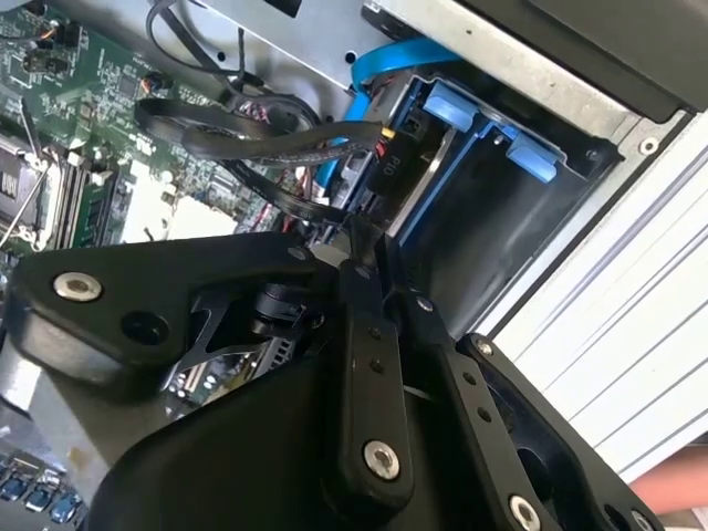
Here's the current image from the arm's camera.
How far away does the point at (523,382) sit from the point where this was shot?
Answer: 112 millimetres from the camera.
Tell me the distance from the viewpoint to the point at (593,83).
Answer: 120 millimetres.
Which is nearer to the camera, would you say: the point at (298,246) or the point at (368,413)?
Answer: Pretty sure it's the point at (368,413).
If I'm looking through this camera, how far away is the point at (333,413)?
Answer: I'd estimate 75 millimetres.
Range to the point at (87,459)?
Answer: 64 millimetres or so.
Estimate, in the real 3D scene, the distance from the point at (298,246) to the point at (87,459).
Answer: Just about 69 millimetres.
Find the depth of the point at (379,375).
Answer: 84 millimetres from the camera.
